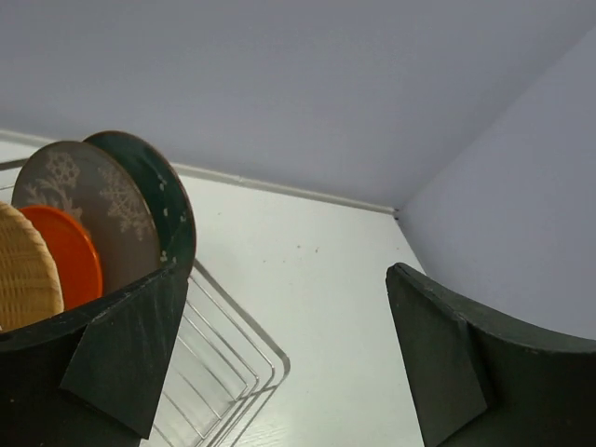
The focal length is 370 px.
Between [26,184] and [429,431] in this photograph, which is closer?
[429,431]

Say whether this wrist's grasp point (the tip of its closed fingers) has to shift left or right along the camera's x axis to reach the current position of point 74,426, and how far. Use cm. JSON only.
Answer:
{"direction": "left", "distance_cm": 4.3}

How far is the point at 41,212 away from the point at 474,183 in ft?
3.044

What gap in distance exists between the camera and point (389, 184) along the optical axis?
3.338 feet

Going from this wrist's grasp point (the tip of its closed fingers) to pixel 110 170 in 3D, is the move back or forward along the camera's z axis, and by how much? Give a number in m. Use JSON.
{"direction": "forward", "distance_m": 0.211}

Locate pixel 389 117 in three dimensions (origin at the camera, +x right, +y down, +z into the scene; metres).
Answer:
(0.198, -0.246, 0.806)

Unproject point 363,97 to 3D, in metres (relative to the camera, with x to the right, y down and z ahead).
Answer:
(0.128, -0.267, 0.738)

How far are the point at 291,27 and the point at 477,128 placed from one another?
58.6 centimetres

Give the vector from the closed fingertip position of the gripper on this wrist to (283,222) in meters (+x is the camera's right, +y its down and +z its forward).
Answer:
(-0.031, -0.031, 0.642)

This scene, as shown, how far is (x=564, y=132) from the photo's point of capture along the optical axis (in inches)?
30.92

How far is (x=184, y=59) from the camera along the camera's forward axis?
570mm

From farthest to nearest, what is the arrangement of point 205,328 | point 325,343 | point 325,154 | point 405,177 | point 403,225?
point 403,225 > point 405,177 > point 325,154 > point 325,343 > point 205,328

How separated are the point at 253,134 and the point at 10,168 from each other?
0.403 m

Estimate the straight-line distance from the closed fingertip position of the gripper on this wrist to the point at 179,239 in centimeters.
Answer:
26.6

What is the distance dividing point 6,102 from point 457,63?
2.632 ft

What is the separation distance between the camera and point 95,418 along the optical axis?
3.33 inches

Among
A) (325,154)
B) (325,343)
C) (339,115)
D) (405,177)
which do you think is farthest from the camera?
(405,177)

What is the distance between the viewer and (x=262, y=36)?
0.576 metres

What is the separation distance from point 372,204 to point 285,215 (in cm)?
34.5

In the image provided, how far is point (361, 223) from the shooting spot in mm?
964

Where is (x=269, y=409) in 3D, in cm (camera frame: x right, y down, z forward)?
(-4.3, 25.2, 50.5)

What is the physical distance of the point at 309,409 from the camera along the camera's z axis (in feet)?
1.764

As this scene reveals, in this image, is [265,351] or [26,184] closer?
[26,184]

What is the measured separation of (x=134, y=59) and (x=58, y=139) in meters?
0.205

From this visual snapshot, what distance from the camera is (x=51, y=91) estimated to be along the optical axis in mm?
552

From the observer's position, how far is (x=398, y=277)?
0.447ft

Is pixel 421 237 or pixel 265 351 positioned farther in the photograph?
pixel 421 237
